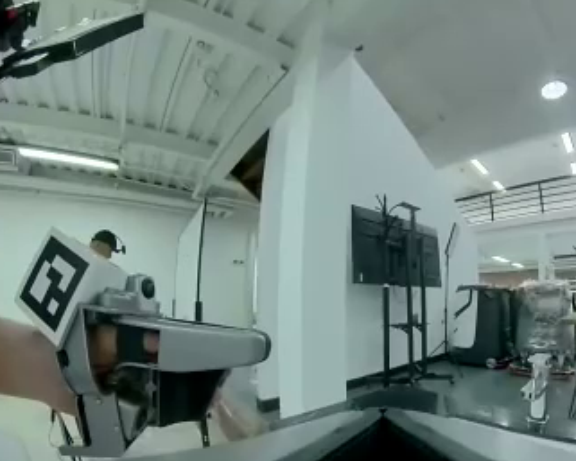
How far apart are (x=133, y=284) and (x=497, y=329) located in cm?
334.3

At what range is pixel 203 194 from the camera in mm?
3999

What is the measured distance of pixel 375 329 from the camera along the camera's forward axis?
7.563ft

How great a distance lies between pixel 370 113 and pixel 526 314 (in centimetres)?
275.2

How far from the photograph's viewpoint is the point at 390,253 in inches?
86.88

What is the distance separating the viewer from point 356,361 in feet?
7.040

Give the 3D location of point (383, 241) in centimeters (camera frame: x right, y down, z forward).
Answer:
(74.5, 7.4, 206.7)

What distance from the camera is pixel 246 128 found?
243.2 cm

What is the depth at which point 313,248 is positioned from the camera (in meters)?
1.147

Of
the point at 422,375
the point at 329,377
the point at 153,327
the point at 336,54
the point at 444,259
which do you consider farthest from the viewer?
the point at 444,259

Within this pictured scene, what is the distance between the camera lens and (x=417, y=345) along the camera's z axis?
2.337 metres

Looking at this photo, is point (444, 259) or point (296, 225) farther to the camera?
point (444, 259)

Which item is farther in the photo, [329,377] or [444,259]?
[444,259]

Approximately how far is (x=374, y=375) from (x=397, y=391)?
5.750 feet

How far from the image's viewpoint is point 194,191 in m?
3.828

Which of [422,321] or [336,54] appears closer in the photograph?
[336,54]

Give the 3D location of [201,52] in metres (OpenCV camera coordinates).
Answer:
(-0.693, -1.294, 1.953)

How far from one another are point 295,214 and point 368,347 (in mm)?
1665

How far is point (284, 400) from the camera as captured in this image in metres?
1.081

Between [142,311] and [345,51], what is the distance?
1.774 m

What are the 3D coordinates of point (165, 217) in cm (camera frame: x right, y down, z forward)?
(-173.7, -20.4, 400.6)

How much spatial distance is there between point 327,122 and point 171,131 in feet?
7.374

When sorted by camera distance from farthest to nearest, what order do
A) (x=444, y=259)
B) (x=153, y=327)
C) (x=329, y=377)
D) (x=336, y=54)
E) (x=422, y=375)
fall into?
1. (x=444, y=259)
2. (x=422, y=375)
3. (x=336, y=54)
4. (x=329, y=377)
5. (x=153, y=327)
